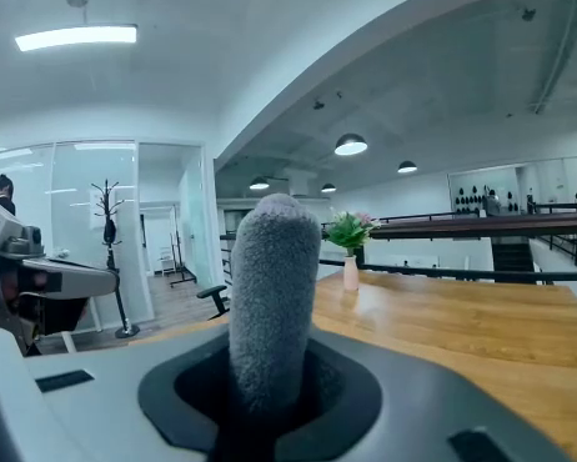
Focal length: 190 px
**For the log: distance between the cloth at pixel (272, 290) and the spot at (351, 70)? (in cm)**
About 340.1cm, straight-line.

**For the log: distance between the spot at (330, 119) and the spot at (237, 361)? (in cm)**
About 427.6cm, straight-line.

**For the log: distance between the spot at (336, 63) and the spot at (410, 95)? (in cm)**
About 272.6cm, straight-line.

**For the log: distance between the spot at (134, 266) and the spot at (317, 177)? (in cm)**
About 553.1cm, straight-line.

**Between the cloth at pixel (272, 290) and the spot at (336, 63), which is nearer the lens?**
The nearer one is the cloth at pixel (272, 290).

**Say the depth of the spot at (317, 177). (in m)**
About 6.054m.

